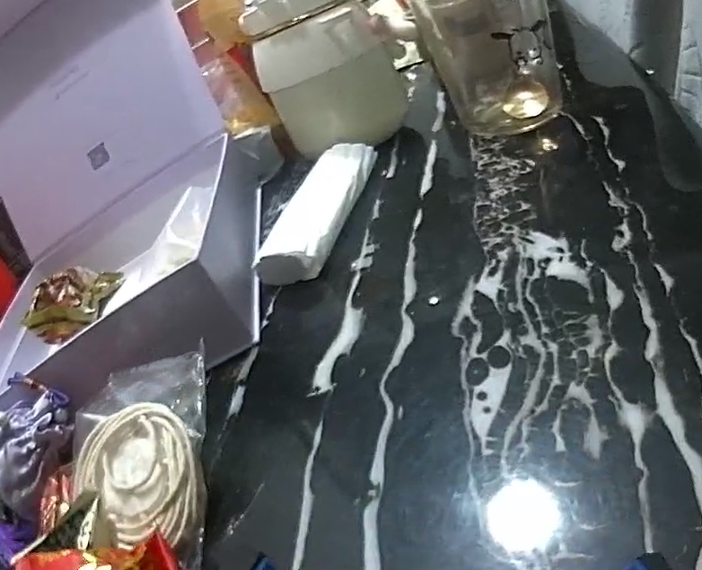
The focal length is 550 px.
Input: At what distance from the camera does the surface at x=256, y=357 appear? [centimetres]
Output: 27.6 centimetres.
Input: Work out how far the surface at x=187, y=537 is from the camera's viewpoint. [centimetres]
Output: 19.9 centimetres.
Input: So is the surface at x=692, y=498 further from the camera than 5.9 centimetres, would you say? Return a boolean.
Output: True
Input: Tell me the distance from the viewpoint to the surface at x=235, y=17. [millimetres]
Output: 408 millimetres.
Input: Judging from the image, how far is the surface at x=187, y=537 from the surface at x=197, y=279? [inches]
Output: 4.7 inches.
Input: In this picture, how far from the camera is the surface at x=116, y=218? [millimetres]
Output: 458 millimetres.
